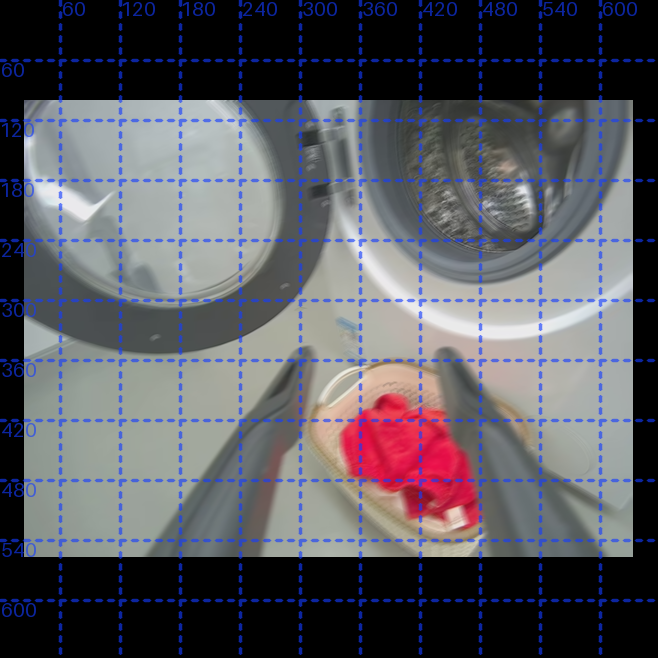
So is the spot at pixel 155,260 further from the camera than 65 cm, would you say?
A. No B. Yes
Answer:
A
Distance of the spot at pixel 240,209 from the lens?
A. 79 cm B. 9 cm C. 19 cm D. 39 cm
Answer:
D
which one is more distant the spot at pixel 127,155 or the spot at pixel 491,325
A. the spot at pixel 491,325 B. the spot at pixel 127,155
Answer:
A
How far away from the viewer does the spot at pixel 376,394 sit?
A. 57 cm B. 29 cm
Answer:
A
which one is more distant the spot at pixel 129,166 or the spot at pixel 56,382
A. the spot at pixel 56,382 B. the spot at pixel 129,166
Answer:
A
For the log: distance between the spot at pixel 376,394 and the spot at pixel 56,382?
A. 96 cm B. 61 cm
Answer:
A
